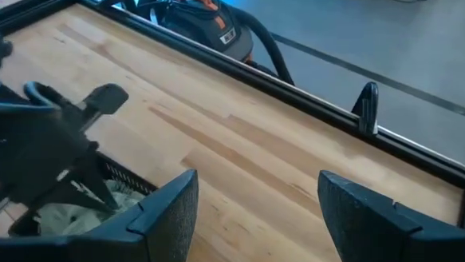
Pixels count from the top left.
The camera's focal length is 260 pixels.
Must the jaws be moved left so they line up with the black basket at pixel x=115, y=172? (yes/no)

Yes

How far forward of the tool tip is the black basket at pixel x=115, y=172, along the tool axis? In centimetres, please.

Roughly 17.5 centimetres.

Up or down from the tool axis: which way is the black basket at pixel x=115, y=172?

Down.

